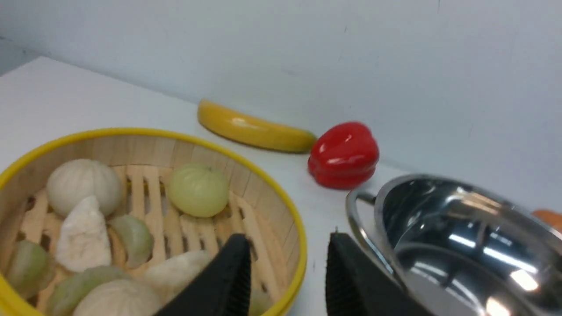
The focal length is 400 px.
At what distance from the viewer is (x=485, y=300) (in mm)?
400

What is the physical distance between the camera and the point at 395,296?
0.265 feet

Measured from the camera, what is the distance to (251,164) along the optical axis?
383 millimetres

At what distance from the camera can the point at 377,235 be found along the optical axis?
332mm

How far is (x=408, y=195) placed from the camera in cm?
42.7

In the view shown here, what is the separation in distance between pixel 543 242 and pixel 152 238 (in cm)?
41.0

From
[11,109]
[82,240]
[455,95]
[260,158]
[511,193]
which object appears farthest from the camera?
[511,193]

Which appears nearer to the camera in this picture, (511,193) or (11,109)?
(11,109)

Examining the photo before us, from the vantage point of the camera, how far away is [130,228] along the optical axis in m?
0.290

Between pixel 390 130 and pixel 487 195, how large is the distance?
17.5cm

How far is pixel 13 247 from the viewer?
0.800 ft

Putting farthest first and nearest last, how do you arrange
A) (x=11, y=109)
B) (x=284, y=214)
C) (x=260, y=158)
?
1. (x=260, y=158)
2. (x=11, y=109)
3. (x=284, y=214)

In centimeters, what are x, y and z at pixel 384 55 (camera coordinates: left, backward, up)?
(-13.7, -53.7, 14.5)

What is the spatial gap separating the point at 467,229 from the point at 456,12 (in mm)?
274

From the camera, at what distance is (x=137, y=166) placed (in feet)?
1.231

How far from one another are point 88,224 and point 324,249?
221mm

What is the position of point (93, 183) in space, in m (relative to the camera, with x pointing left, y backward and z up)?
(0.135, -0.284, -0.015)

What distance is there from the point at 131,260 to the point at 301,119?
1.176ft

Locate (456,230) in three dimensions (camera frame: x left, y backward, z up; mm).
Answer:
(-195, -447, -76)

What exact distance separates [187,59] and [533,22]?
45.7cm

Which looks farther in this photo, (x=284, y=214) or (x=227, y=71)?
(x=227, y=71)

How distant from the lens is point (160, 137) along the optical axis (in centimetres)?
37.3

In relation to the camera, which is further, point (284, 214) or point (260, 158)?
point (260, 158)
